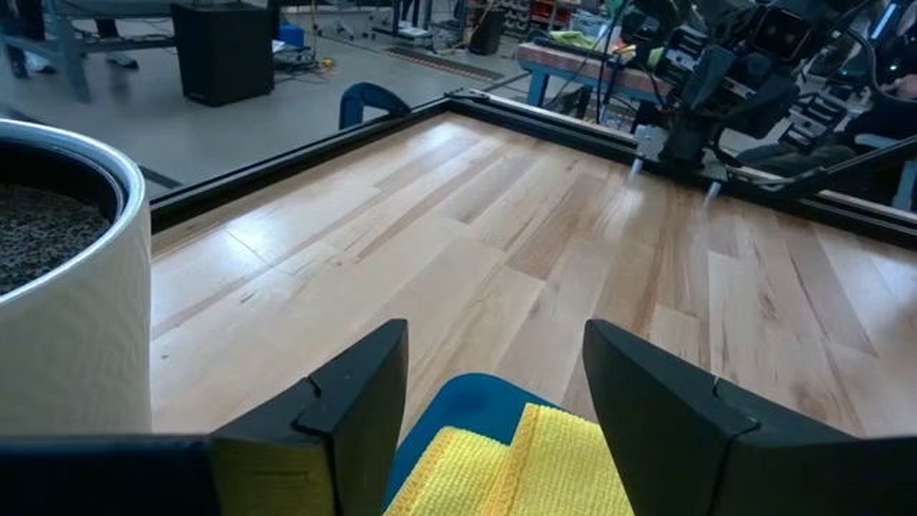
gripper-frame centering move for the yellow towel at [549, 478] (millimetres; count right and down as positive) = 19, 65
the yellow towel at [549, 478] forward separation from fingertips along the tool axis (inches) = 1
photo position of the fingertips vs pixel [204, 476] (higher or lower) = higher
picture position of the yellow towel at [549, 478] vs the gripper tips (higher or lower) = lower
